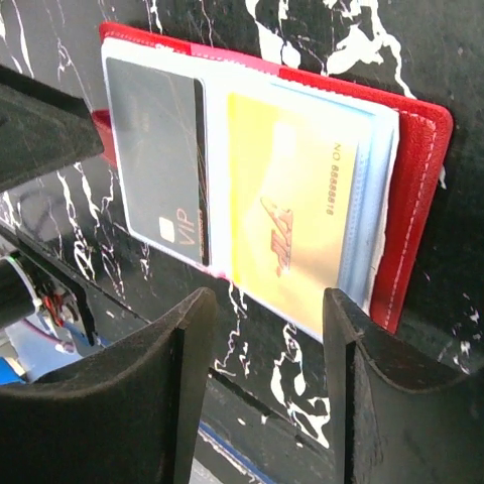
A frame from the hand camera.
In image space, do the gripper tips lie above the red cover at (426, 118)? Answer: No.
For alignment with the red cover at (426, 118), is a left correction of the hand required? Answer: no
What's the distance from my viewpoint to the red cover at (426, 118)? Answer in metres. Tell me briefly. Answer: The depth is 0.121 m.
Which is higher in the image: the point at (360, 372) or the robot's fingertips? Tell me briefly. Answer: The robot's fingertips are higher in the image.
